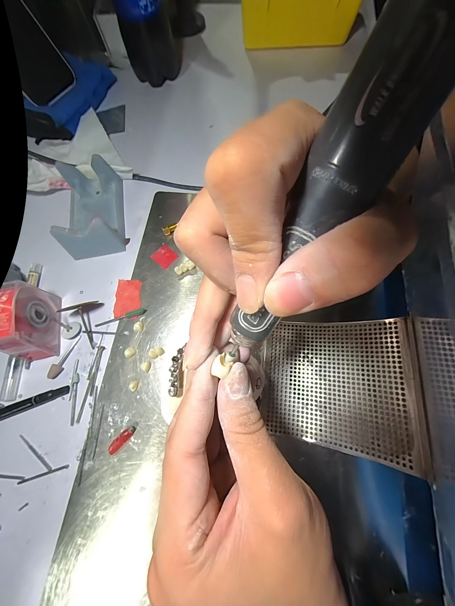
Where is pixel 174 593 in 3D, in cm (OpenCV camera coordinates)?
(-2.0, 10.8, 8.2)

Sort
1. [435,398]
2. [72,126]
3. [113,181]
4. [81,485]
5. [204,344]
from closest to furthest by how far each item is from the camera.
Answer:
[204,344] < [435,398] < [81,485] < [113,181] < [72,126]

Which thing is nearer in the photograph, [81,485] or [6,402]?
[81,485]

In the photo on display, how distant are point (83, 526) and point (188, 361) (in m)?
0.184

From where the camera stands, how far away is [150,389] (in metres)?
0.210

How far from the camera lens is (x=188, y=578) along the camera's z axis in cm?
8.3

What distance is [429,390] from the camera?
14.3 cm

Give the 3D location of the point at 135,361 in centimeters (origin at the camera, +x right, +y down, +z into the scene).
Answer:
(-9.0, 5.8, 21.7)

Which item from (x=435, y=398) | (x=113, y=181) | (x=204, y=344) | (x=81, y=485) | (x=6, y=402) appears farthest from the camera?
(x=113, y=181)

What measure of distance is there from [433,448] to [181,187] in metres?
0.330

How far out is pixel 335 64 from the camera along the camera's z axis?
1.246 feet

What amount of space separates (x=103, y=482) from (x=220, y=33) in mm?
625

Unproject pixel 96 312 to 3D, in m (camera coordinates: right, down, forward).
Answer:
(-0.139, 0.010, 0.235)

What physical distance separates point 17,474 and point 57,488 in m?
0.039

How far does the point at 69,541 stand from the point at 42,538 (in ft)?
0.095

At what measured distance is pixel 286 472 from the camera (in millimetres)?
100

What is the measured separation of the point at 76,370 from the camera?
0.217 metres

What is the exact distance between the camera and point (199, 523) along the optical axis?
0.089 m

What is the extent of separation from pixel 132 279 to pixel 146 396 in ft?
0.406

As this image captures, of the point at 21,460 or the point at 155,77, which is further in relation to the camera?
the point at 155,77

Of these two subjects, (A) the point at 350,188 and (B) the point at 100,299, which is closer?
(A) the point at 350,188

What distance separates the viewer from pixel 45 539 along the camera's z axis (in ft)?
0.591

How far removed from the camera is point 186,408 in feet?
0.341
